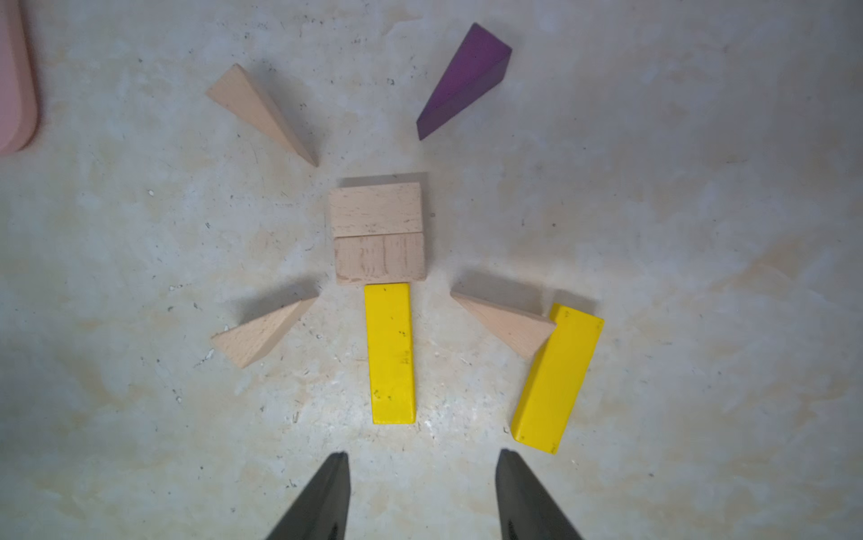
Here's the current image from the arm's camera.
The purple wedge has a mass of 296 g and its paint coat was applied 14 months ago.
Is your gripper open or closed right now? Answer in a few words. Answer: It is open.
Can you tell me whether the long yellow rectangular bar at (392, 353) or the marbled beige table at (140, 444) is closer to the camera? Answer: long yellow rectangular bar
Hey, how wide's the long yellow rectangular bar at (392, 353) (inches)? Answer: 1.2
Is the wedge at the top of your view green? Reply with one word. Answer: No
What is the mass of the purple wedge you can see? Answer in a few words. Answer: 296 g
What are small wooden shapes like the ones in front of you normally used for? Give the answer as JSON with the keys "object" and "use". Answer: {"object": "wooden blocks", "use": "building and stacking in play"}
